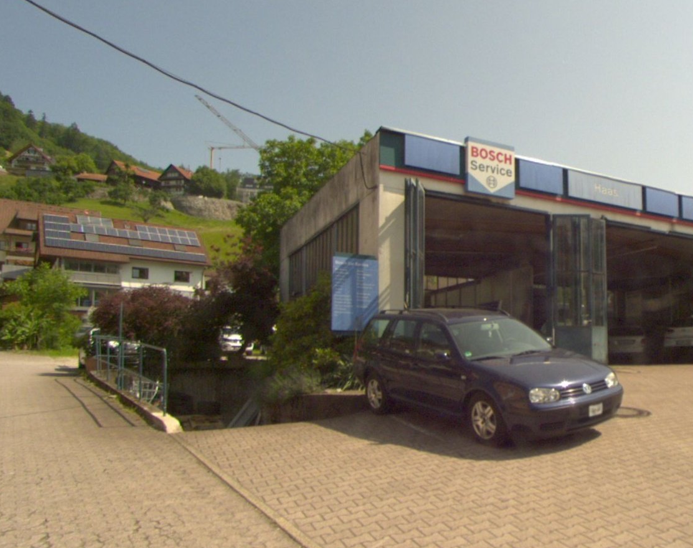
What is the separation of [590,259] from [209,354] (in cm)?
1294

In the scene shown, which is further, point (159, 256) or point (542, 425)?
point (159, 256)

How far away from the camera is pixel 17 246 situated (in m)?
91.5

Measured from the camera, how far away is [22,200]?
9694 cm

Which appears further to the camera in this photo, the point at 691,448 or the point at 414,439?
the point at 414,439

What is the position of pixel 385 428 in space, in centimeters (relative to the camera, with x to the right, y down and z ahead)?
(59, 217, 796)

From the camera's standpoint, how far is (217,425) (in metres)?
19.0

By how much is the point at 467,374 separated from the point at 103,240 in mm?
67732

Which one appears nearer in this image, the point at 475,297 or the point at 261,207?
the point at 475,297

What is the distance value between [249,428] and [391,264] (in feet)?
34.8

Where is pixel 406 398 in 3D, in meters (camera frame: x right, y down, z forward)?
(0.81, 1.61, 7.32)

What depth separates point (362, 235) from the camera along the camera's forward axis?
1279 centimetres

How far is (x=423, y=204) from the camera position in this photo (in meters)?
11.8

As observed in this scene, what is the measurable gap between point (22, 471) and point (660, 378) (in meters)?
11.1

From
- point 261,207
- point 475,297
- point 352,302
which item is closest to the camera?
point 352,302

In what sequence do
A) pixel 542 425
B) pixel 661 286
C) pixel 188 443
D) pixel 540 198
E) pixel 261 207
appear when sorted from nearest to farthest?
pixel 542 425 < pixel 188 443 < pixel 540 198 < pixel 661 286 < pixel 261 207

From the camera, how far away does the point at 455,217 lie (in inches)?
589

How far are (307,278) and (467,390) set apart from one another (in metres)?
12.2

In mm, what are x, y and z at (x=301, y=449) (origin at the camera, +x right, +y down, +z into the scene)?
(-471, 2134, 7125)

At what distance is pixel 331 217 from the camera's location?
15191 mm

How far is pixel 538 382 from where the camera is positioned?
593 cm

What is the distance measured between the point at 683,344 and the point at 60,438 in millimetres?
16136

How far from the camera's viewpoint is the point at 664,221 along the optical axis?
1408 centimetres
